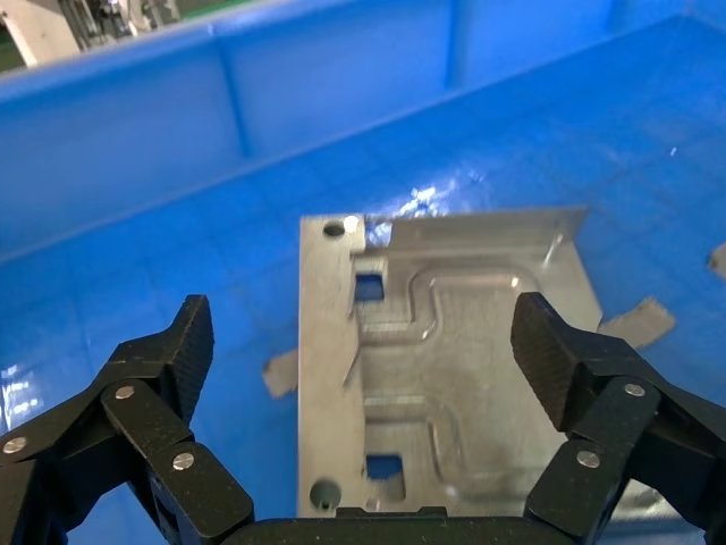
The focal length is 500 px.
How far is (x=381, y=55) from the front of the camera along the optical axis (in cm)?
31.1

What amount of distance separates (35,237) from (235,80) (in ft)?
0.480

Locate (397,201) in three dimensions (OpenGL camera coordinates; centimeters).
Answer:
(2.0, 4.2, -29.8)

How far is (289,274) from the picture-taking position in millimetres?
263

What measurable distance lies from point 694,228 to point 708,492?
0.726 ft

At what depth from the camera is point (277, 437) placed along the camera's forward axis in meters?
0.205

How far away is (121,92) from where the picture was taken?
24.5cm

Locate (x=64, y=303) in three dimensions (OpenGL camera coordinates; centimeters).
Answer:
(-15.9, -1.7, -25.0)

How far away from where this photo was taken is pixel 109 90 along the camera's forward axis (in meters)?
0.240

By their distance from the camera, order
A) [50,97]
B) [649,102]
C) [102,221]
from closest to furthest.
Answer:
[50,97], [102,221], [649,102]

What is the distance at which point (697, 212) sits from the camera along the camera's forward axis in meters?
0.290

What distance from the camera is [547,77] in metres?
0.385

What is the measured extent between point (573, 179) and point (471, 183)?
62mm

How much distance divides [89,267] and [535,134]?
0.293m

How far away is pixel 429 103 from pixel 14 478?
33.9cm

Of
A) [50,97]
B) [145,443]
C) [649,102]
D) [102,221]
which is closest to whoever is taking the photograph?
[145,443]

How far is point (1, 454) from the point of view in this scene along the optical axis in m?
0.087

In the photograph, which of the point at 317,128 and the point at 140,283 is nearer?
the point at 140,283

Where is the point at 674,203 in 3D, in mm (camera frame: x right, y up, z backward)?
(177, 39, -295)

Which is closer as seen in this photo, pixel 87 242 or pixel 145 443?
pixel 145 443

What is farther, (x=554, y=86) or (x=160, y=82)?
(x=554, y=86)

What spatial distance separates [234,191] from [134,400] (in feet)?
0.723

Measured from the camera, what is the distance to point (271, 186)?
1.009 ft
